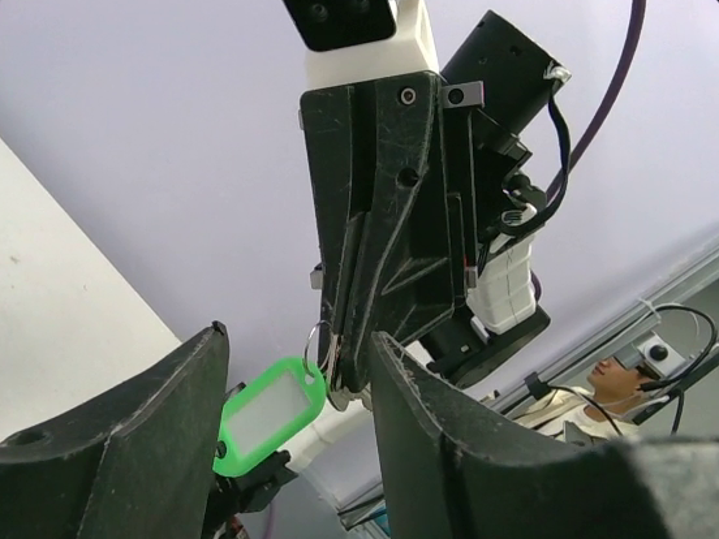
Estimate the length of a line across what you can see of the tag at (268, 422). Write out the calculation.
True span: about 2.1 cm
Edges: (242, 390), (285, 443)
Span in pixels = sqrt((285 - 242)^2 + (443 - 390)^2) = 68 px
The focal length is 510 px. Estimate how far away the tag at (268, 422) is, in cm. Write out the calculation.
Depth = focal length * true span / span in pixels = 510 * 2.1 / 68 = 15.8 cm
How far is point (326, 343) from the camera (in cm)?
17.2
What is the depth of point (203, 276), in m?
0.861
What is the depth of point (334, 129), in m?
0.205
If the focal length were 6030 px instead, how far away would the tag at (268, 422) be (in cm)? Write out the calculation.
Depth = focal length * true span / span in pixels = 6030 * 2.1 / 68 = 186.2 cm
